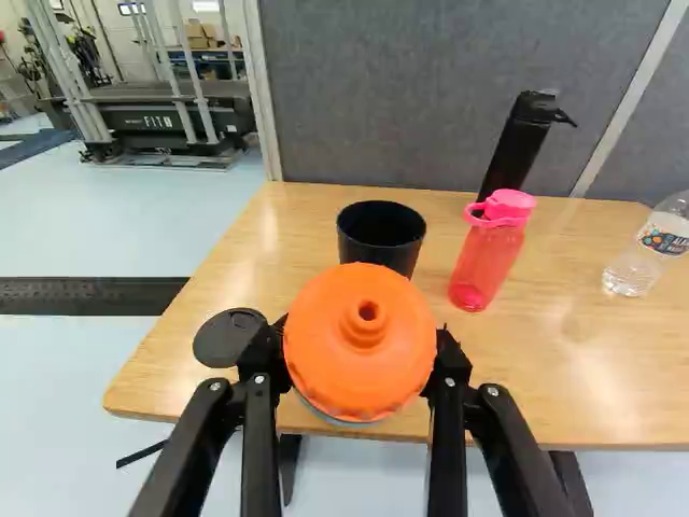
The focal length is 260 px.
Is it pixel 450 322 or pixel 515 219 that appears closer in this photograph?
pixel 515 219

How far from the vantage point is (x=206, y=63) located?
4.133 meters

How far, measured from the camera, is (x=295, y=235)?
1.731 feet

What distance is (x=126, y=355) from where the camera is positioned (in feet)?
3.473

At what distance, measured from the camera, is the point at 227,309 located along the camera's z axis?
376mm

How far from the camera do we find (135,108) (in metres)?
2.228

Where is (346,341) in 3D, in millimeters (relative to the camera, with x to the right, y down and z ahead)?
(-4, 30, 105)

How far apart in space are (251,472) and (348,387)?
0.042 meters

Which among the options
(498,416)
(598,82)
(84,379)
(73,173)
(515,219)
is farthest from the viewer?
(73,173)

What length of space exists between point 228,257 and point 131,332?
107.0cm

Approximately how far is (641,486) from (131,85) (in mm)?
4544

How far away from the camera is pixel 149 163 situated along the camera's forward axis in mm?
2556

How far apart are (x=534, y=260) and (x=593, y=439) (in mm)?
315

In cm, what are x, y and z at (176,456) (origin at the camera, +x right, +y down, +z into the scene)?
(-6.3, 6.6, 8.9)

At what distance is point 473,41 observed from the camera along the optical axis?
0.528m

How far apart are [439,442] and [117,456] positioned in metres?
1.195

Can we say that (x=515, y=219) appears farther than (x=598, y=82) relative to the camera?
No

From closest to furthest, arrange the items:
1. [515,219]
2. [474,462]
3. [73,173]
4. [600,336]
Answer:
[515,219]
[600,336]
[474,462]
[73,173]

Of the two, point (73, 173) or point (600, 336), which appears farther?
point (73, 173)

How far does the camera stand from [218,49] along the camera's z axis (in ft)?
13.586

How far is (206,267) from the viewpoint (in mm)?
444

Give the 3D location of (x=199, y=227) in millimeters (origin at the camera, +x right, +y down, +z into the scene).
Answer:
(-1079, -290, 1779)

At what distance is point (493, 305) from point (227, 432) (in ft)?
1.299
